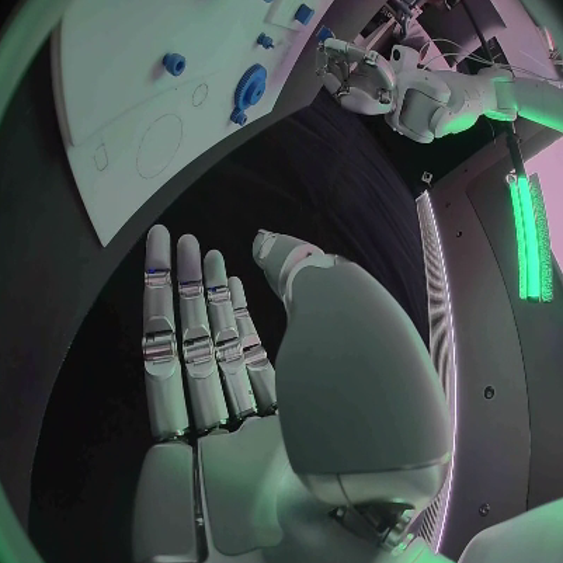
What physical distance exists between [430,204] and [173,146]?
3279 mm

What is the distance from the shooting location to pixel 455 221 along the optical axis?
1703mm

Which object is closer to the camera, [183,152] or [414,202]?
[183,152]

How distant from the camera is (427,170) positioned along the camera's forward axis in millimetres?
2255

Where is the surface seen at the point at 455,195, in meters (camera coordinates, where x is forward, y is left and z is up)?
(1.806, -2.319, 1.002)

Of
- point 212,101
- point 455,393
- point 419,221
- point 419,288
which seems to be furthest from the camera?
point 419,221

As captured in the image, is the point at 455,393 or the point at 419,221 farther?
the point at 419,221

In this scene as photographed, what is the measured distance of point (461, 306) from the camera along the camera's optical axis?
1.297 meters

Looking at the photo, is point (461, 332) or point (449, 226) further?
point (449, 226)

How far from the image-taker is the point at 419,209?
248.9 cm

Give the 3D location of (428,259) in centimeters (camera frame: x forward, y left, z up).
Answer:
(196.1, -186.7, 27.1)

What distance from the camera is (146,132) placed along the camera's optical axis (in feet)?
0.445

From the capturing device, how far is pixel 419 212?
2.470 m

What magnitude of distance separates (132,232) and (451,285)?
2362 millimetres

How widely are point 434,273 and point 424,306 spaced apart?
17.76 inches

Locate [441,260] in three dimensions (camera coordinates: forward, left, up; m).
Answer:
(1.754, -1.890, 0.246)

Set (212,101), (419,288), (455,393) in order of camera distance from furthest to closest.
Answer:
1. (419,288)
2. (455,393)
3. (212,101)

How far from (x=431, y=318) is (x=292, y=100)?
2.048m

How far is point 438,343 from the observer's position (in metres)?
1.386

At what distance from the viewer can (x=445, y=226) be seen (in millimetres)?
1841

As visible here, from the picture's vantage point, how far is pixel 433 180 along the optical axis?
90.32 inches

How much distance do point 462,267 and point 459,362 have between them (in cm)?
84.9

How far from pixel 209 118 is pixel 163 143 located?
0.076m
